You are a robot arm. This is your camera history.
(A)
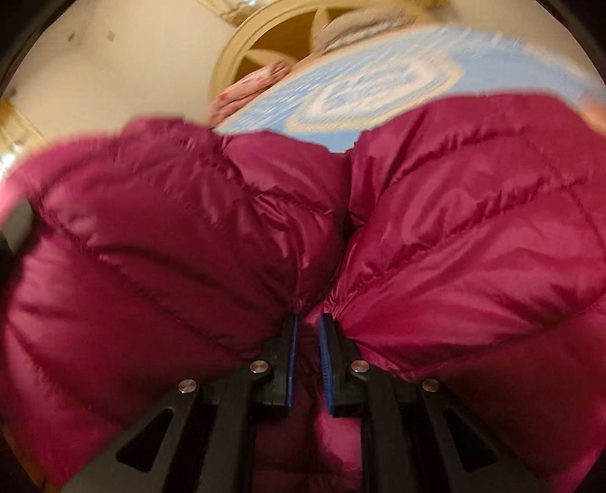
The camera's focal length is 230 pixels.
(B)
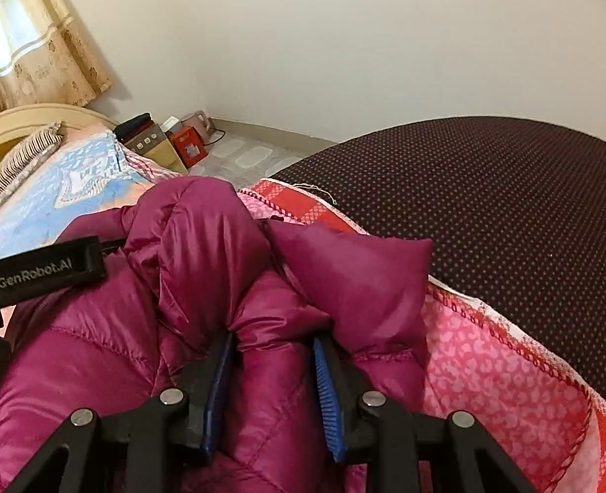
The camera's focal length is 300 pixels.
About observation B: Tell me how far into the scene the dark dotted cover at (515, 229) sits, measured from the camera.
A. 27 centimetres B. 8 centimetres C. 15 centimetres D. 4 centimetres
C
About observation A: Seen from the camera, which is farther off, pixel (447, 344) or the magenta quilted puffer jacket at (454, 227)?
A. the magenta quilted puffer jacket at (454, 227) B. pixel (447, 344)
A
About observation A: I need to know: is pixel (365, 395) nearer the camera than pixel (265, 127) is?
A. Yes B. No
A
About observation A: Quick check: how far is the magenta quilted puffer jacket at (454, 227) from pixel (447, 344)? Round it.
5 centimetres
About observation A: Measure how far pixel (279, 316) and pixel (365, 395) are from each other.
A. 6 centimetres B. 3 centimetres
A
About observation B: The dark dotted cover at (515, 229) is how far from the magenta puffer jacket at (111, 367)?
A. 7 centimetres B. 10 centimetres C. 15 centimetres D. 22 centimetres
D
